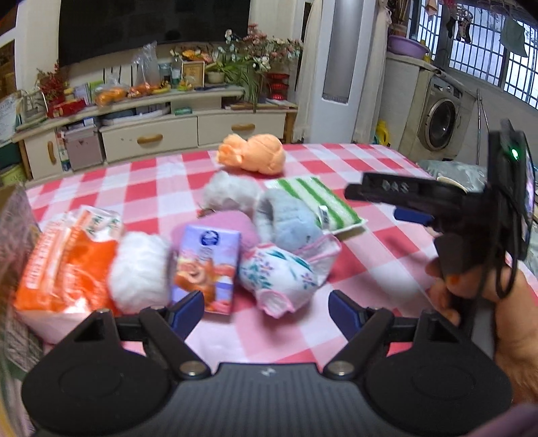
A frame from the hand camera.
Which direction should the orange snack packet at x=62, y=285 be pushed, toward the camera or away from the camera, so it ends up the same distance from the lens as the orange plush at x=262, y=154? Away from the camera
Scanning upward from the bottom edge of the image, which of the orange plush or the orange snack packet at x=62, y=285 do you hit first? The orange snack packet
If the items were listed from top to bottom as they appear in the image, would the orange snack packet at x=62, y=285 come before the orange plush? No
When the orange snack packet at x=62, y=285 is pulled away from the orange plush, which side of the orange snack packet at x=62, y=285 goes first, left or right? Left
Counting items across the picture from one side, which side, right or left, should you count from for the orange plush to be counted before the orange snack packet at x=62, y=285? Right
Assuming the orange plush and the orange snack packet at x=62, y=285 were identical in real size, which would cover more pixels, the orange plush or the orange snack packet at x=62, y=285? The orange snack packet
